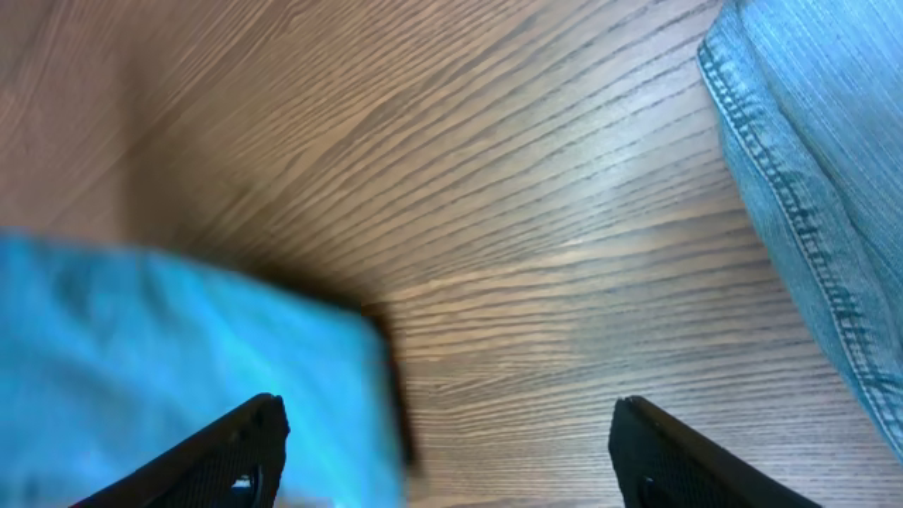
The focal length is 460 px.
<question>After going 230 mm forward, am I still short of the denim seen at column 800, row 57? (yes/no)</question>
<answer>No</answer>
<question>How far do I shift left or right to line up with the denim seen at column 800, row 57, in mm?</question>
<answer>Right 128 mm</answer>
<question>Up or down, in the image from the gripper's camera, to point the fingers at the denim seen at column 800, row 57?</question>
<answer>Up</answer>
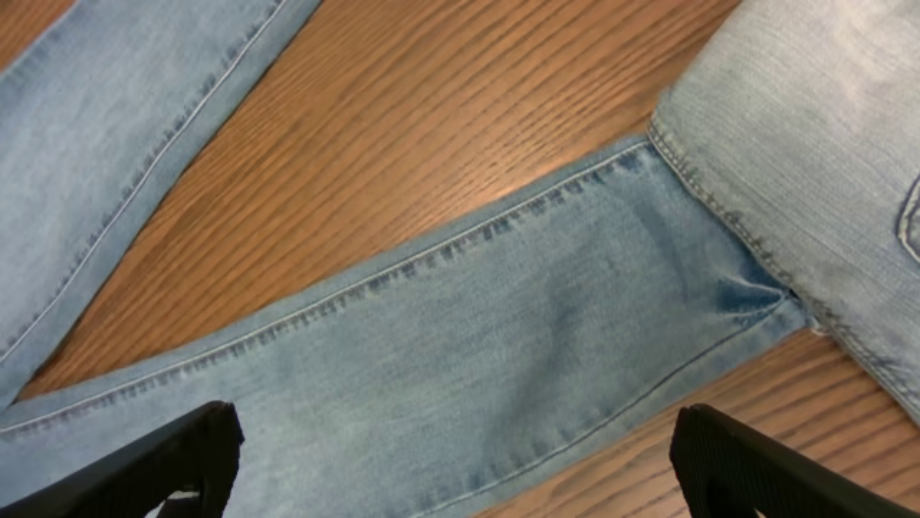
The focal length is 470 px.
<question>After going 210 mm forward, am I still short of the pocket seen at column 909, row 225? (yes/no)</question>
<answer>No</answer>
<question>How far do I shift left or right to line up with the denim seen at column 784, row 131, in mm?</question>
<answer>Right 151 mm</answer>
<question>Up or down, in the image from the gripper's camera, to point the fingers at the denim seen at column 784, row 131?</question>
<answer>Up</answer>
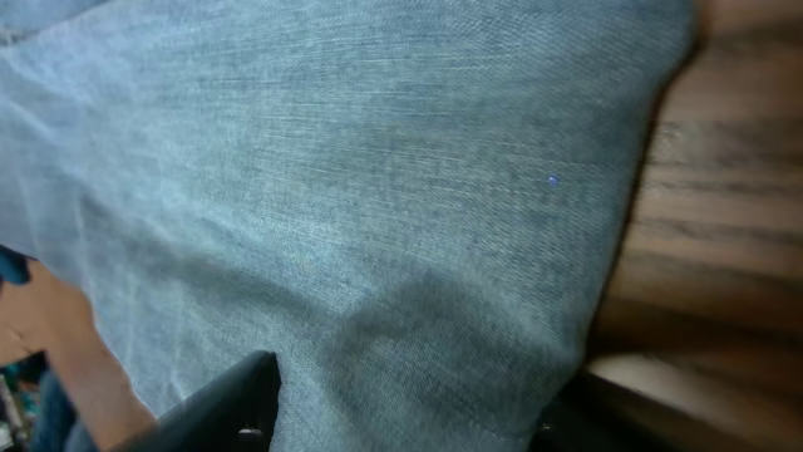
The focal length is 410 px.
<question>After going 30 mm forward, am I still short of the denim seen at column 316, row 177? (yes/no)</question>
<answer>Yes</answer>
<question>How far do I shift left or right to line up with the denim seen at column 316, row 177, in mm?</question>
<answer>Left 24 mm</answer>
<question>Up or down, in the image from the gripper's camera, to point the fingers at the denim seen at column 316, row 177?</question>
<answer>Up</answer>
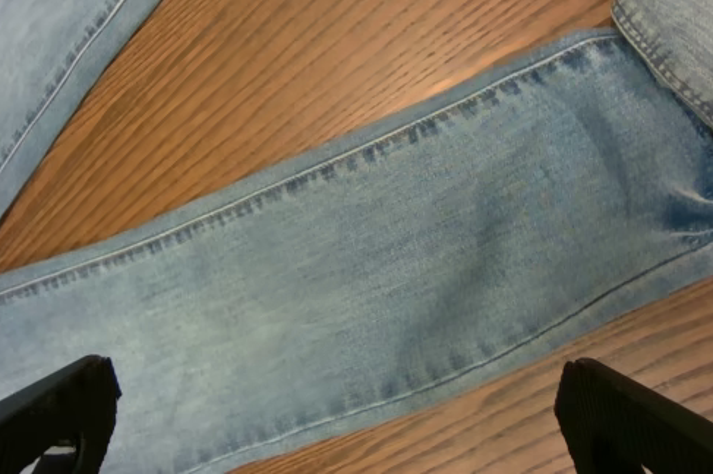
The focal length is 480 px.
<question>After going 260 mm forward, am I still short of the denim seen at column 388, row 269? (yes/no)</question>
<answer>No</answer>
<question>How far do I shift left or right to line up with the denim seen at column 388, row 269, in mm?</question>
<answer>Right 29 mm</answer>
